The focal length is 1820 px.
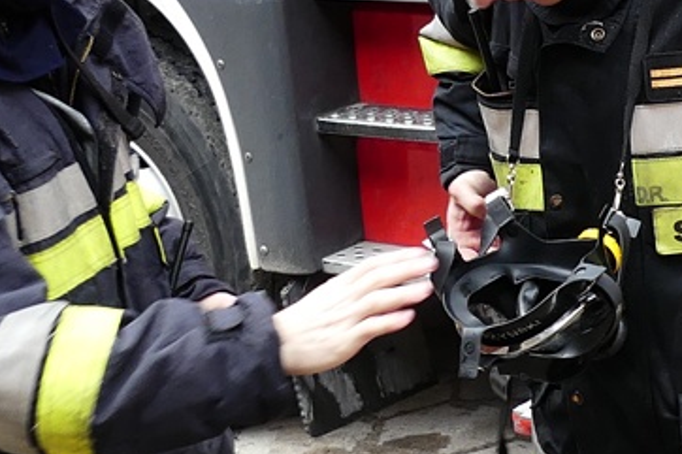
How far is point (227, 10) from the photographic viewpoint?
4419 mm

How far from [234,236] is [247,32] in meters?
0.58

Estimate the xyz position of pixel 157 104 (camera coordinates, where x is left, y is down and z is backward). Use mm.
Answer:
(251, -167, -2485)

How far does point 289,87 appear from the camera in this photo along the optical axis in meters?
4.40

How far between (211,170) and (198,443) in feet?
8.45

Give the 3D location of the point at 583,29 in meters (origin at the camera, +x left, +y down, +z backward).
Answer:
(-0.30, -0.25, -2.25)

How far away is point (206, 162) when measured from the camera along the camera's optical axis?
4.68 m

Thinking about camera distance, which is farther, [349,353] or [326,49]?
[326,49]

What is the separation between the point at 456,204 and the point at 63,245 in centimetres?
70

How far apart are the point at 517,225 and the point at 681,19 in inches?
13.3

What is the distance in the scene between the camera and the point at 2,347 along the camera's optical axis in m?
1.93

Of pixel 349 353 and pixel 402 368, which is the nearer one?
pixel 349 353

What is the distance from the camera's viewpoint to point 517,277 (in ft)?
7.48

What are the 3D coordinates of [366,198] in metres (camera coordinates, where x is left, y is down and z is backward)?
(-0.06, -0.07, -4.62)

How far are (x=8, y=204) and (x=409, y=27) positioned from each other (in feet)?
7.86

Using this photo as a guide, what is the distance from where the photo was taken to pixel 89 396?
193cm

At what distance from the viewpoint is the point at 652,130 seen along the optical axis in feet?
7.40

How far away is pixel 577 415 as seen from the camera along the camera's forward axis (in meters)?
2.42

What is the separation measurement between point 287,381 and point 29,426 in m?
0.28

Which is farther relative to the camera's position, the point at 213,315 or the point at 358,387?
the point at 358,387

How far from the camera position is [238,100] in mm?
4464
